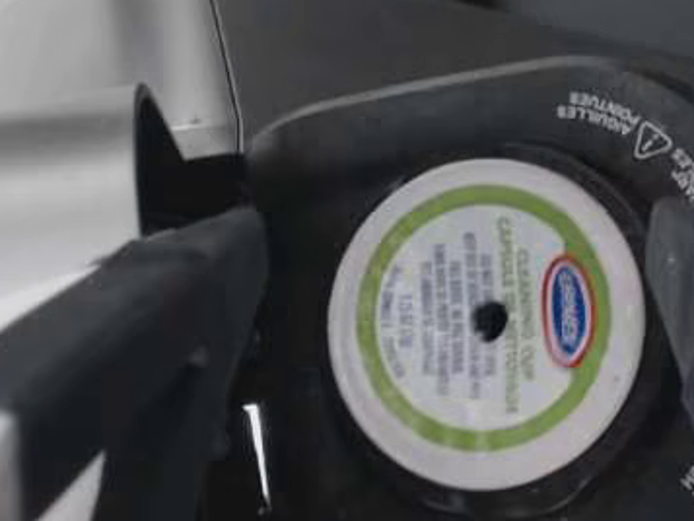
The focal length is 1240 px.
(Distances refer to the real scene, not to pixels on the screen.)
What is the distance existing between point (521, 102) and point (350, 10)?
11.1cm

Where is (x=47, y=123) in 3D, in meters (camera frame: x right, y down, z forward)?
(-0.043, -0.020, 0.183)

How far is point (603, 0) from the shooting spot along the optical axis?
1.775 feet

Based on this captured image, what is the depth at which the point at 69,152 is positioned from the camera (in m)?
0.18

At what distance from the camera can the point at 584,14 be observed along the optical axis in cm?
55.1

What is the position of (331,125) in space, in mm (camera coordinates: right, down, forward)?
(-3, -23, 210)

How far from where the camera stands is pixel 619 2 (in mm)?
533

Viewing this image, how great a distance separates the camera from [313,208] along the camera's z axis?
210mm

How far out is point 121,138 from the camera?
0.18 metres

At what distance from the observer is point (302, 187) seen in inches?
8.29

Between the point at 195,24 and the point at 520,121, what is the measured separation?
0.10 m

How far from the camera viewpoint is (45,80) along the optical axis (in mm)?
295

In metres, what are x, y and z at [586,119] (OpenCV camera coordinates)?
(0.038, -0.023, 0.197)

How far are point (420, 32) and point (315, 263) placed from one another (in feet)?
0.39

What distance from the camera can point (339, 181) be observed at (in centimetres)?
20.9
